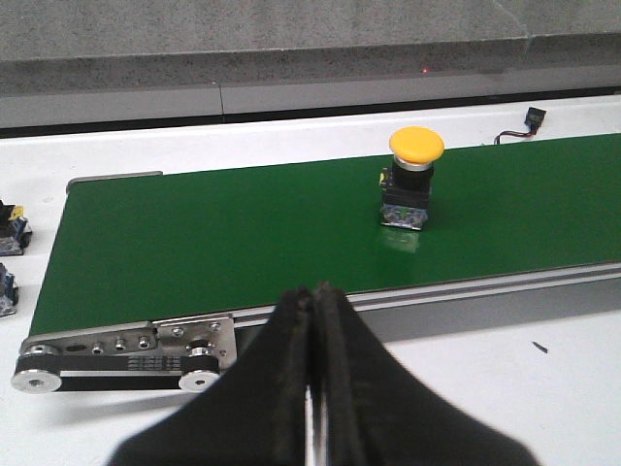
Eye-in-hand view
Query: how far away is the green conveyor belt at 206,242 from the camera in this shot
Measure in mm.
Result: About 360mm
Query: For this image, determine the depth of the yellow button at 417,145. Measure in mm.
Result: About 333mm
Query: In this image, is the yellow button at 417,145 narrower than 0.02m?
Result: No
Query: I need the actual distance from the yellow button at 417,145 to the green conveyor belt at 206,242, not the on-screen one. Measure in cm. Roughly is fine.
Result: About 17cm
